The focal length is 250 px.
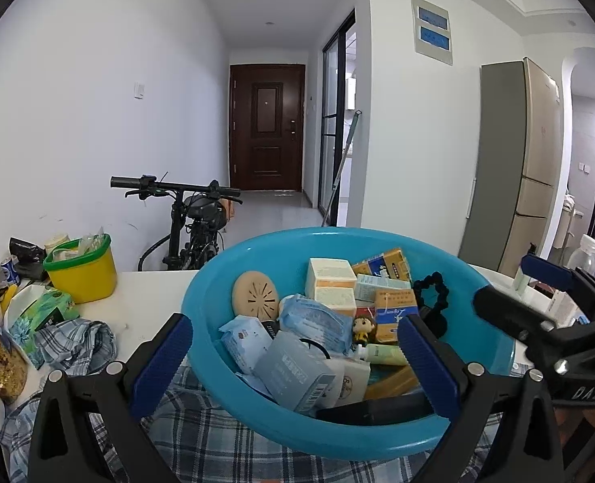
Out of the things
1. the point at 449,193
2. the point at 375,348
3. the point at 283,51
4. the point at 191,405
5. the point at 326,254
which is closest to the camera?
the point at 191,405

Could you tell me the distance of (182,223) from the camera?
2.613ft

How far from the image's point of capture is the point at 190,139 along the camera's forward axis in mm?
1818

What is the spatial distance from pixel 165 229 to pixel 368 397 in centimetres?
156.6

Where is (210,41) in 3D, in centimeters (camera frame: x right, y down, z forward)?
(-92.7, -215.6, 189.5)

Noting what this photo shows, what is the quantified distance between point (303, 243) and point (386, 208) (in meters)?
1.309

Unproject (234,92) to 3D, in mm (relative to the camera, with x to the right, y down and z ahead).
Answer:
(-998, -2384, 3344)

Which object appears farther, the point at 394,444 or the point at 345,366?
the point at 345,366

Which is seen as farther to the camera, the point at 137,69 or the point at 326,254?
the point at 137,69

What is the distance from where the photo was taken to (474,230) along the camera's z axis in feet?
5.021

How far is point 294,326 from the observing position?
244mm

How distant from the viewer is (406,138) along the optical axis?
1.348 meters

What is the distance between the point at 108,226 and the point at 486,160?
2.263 meters

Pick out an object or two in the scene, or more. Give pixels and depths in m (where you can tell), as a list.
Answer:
- bicycle (194, 221): 1.217 m
- small brown-haired figurine (363, 329): 0.256 m
- blue plastic basin (251, 249): 0.331 m
- crumpled plaid cloth (75, 340)

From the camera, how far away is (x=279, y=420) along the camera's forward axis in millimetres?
110

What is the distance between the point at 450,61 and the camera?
1.111 m

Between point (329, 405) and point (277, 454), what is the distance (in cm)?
6.9

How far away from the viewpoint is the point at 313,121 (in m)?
3.174
